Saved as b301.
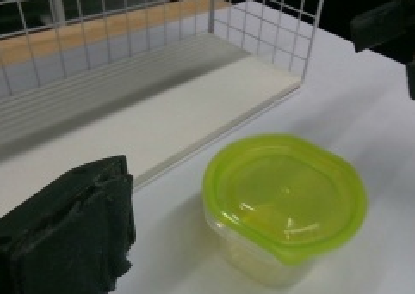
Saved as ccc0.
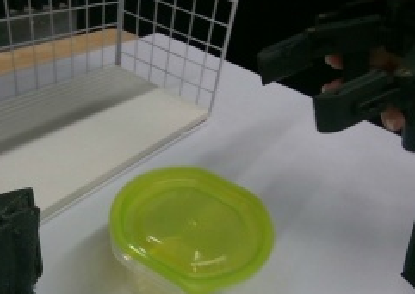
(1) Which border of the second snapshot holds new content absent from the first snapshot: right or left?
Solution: right
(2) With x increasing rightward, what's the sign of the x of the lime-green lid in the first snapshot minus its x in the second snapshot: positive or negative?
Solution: positive
